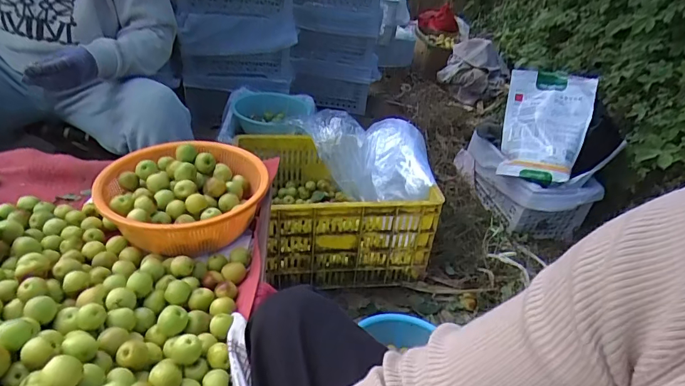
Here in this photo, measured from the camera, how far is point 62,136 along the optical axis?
131.8cm

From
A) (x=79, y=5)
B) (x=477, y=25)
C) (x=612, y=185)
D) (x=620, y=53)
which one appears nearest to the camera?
(x=79, y=5)

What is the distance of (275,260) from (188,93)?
1.359 metres

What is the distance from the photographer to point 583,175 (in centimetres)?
143.2

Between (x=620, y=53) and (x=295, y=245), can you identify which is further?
(x=620, y=53)

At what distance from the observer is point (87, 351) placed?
48.2cm

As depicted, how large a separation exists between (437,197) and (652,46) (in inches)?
45.31

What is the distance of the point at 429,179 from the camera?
1135mm

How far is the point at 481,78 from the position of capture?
2205 mm

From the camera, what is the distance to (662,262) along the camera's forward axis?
0.192 meters

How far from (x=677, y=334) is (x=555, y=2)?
7.433 ft

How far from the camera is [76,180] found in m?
0.887

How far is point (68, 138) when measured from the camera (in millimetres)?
1325

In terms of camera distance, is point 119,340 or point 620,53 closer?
point 119,340

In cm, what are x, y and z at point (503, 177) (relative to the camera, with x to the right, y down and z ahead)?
(52.0, -5.1, 143.4)

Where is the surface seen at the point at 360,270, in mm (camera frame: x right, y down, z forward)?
(49, 205, 1179)

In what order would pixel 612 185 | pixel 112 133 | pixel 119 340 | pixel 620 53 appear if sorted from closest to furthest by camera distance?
pixel 119 340 → pixel 112 133 → pixel 612 185 → pixel 620 53

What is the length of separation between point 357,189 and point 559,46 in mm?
1329

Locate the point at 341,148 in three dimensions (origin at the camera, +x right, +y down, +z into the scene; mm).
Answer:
(-3, -131, 1301)

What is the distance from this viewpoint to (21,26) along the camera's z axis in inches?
45.92

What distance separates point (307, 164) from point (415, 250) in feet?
1.467

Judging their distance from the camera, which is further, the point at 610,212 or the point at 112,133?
the point at 610,212

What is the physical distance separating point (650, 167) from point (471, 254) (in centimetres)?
71.8
